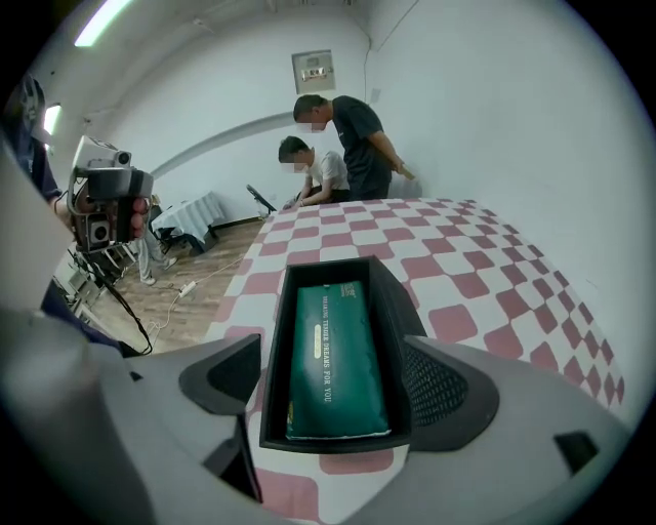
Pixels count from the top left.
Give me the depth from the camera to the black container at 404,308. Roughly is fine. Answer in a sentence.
The camera is separated from the black container at 404,308 by 6 inches.
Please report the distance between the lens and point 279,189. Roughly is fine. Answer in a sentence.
The camera sees point 279,189 at a depth of 87 inches.
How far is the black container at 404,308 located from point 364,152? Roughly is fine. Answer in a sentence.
Between the black container at 404,308 and point 364,152, the distance is 38 inches.
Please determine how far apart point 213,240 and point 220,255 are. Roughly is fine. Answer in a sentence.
The distance from point 213,240 to point 220,255 is 20 inches.
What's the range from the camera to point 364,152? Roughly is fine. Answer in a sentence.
From the viewpoint of this photo, point 364,152 is 31 inches away.
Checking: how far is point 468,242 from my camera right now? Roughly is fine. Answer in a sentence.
From the viewpoint of this photo, point 468,242 is 14 inches away.
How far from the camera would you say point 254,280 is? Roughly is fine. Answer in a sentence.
In this image, the depth of point 254,280 is roughly 13 inches.
